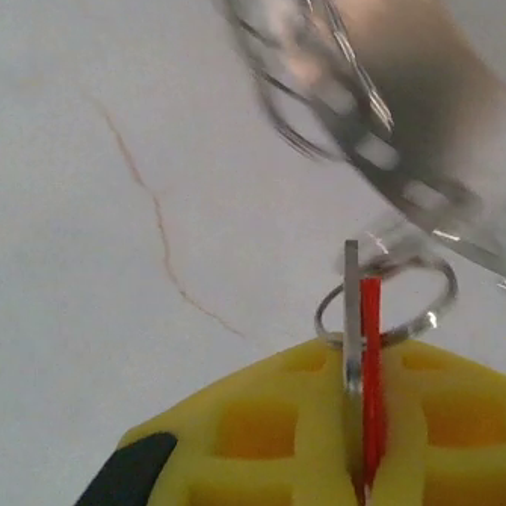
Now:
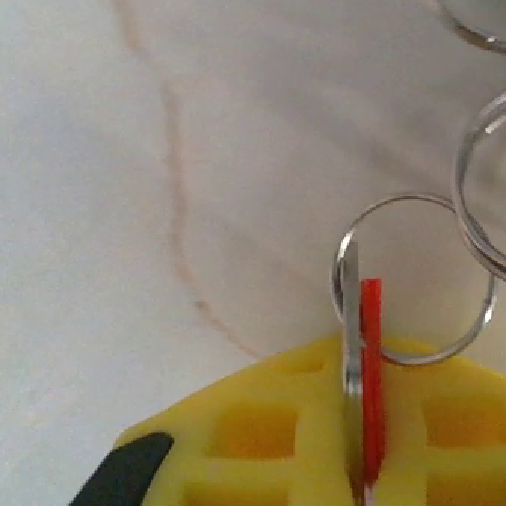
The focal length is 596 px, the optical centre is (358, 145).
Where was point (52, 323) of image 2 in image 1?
[115, 311]
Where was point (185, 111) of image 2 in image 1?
[162, 206]
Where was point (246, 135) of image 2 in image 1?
[187, 213]
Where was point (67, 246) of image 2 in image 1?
[119, 271]
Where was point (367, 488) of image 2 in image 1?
on the gripper
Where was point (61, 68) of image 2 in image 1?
[111, 193]
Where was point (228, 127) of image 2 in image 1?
[180, 211]
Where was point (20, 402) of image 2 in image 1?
[102, 359]
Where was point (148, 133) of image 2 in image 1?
[149, 216]
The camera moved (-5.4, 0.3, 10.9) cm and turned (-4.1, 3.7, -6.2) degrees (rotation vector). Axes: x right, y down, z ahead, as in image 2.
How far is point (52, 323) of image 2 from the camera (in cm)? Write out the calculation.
In image 1: (115, 311)
Lens distortion: small
Corrected for the turn = (115, 311) rotated by (4.1, -3.7, 6.2) degrees = (59, 241)
Shift in y = 241 - 323 = -82 px
Pixels from centre = 241 - 145 = 96 px
Depth = (focal length × move down - pixels from centre × move ahead) / shift = (596 × 0.3 - 96 × 10.9) / (-82) = (178.8 - 1046.4) / (-82) = -867.6 / (-82) = 10.6 cm
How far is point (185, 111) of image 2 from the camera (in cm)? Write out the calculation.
In image 1: (162, 206)
Lens distortion: small
Corrected for the turn = (162, 206) rotated by (4.1, -3.7, 6.2) degrees = (116, 140)
Shift in x = 116 - 185 = -69 px
Pixels from centre = 116 - 358 = -242 px
Depth = (focal length × move right - pixels from centre × move ahead) / shift = (596 × (-5.4) - (-242) × 10.9) / (-69) = (-3218.4 - (-2637.8)) / (-69) = -580.6 / (-69) = 8.4 cm
